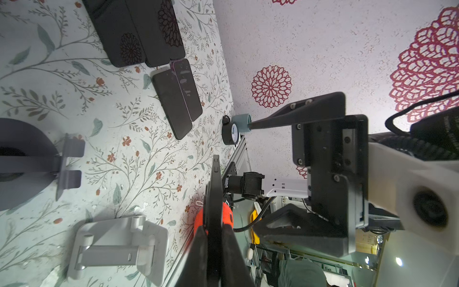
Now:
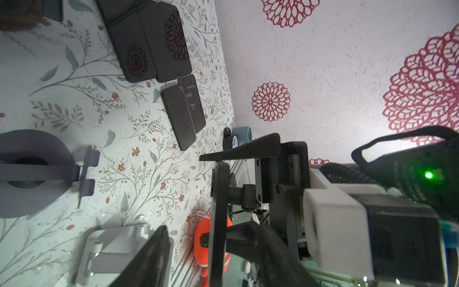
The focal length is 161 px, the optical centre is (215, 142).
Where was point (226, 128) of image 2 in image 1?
[225, 116]
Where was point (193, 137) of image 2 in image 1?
[189, 125]
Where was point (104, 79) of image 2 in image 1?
[85, 63]
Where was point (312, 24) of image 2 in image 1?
[314, 1]
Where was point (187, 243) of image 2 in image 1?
[186, 233]
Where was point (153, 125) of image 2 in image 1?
[145, 113]
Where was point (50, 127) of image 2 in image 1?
[26, 115]
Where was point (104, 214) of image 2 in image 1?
[94, 207]
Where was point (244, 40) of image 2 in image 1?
[241, 21]
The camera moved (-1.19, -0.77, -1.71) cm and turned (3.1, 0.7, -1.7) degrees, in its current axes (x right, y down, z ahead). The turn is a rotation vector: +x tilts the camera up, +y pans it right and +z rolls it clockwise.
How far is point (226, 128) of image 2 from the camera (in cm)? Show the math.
In image 1: (225, 116)
Lens distortion: small
Without the rotation = (225, 116) rotated by (-3.1, -0.7, 1.7) degrees = (224, 125)
Disparity in y = 125 - 128 = -3 px, too small to triangulate
Depth ≈ 66.4 cm
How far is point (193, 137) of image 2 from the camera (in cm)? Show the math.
In image 1: (189, 125)
Lens distortion: small
Without the rotation = (189, 125) rotated by (-3.1, -0.7, 1.7) degrees = (187, 133)
Disparity in x = 187 - 193 = -6 px, too small to triangulate
Depth ≈ 44.6 cm
